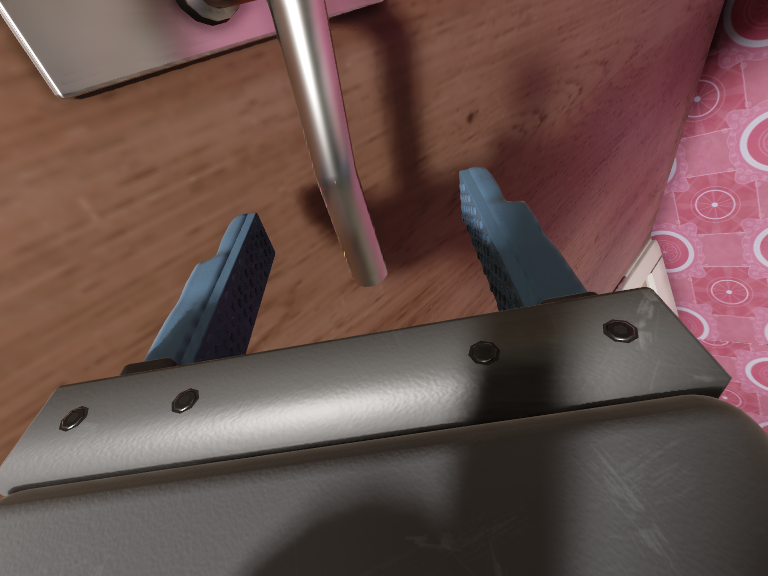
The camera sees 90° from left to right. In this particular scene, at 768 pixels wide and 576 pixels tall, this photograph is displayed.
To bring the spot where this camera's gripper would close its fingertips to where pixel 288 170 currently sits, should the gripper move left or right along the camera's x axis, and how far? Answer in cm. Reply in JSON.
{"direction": "left", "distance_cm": 3.8}

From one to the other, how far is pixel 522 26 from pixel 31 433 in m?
0.355

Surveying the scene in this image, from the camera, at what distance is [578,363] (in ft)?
0.183

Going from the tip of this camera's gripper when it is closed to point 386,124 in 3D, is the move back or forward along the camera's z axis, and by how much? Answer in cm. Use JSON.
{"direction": "forward", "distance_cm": 7.5}

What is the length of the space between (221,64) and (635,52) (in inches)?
21.40

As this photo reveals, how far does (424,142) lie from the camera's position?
254 millimetres

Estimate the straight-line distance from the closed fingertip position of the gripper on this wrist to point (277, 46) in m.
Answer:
0.085

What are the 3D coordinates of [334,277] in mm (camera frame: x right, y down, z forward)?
(-31, -7, 238)

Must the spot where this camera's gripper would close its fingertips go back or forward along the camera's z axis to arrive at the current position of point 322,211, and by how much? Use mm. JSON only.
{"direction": "forward", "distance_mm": 64}

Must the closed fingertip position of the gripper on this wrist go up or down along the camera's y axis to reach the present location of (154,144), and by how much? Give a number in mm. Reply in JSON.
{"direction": "up", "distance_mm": 25}

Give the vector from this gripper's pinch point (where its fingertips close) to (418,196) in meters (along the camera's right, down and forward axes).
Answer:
(0.033, -0.036, 0.120)

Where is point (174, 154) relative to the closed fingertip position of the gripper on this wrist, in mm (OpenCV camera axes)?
(-74, -24, 1)

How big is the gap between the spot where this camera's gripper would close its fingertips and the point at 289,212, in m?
0.064

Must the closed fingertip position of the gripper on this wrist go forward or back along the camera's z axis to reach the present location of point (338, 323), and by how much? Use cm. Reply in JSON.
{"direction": "forward", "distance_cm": 10.6}

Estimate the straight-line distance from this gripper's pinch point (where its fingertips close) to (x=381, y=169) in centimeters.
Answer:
9.6

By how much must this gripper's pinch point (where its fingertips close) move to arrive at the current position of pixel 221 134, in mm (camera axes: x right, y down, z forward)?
(-59, -36, 11)

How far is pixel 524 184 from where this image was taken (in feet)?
1.261

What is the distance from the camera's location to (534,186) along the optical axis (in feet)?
1.323

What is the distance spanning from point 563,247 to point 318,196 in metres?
0.446

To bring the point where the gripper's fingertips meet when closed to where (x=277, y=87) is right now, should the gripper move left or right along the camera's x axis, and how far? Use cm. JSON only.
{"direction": "left", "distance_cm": 3.9}
